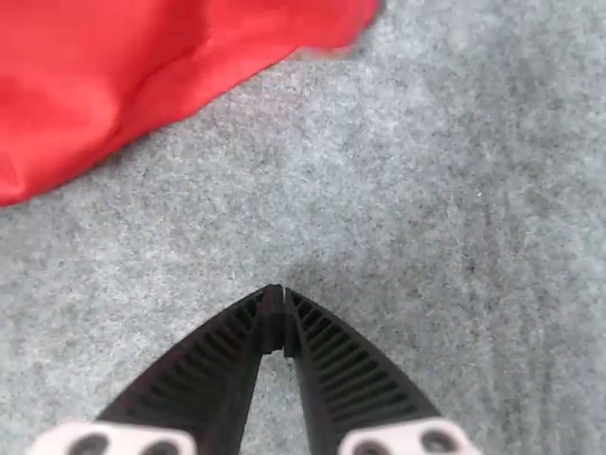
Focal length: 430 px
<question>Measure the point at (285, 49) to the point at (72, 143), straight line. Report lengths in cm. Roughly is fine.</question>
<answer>8</answer>
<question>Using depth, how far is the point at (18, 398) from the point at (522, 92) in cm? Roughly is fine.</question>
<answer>20</answer>
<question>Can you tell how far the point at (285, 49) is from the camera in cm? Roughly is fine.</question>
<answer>15</answer>
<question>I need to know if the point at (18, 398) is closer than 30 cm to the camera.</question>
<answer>Yes.</answer>
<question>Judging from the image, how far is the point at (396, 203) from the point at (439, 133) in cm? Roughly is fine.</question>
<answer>3</answer>
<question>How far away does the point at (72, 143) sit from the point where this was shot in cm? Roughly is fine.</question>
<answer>13</answer>
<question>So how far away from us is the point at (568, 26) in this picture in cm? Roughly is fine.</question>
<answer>15</answer>
